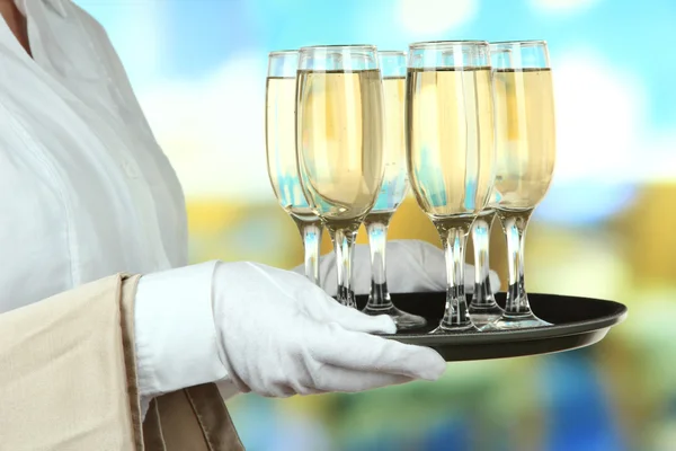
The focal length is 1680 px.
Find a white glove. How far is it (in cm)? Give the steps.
Position in the image: (305, 337)
Opposite edges: (215, 308), (436, 378)
Apparent span = √((436 − 215)² + (378 − 308)²) = 232 px
Physical span ≈ 15.5 cm
Distance from the camera = focal length × physical span ÷ apparent span = 1680 × 15.5 ÷ 232 = 112.2 cm
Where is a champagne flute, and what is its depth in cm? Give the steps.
Position in the image: (450, 151)
Opposite edges: (447, 43), (456, 329)
Apparent span = √((456 − 447)² + (329 − 43)²) = 286 px
Physical span ≈ 19.3 cm
Distance from the camera = focal length × physical span ÷ apparent span = 1680 × 19.3 ÷ 286 = 113.4 cm
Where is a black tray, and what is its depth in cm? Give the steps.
Position in the image: (513, 343)
Opposite edges: (359, 307), (625, 316)
Apparent span = √((625 − 359)² + (316 − 307)²) = 266 px
Physical span ≈ 18.4 cm
Distance from the camera = focal length × physical span ÷ apparent span = 1680 × 18.4 ÷ 266 = 116.2 cm
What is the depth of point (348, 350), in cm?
109.6
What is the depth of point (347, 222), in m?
1.20
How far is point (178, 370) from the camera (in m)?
1.14
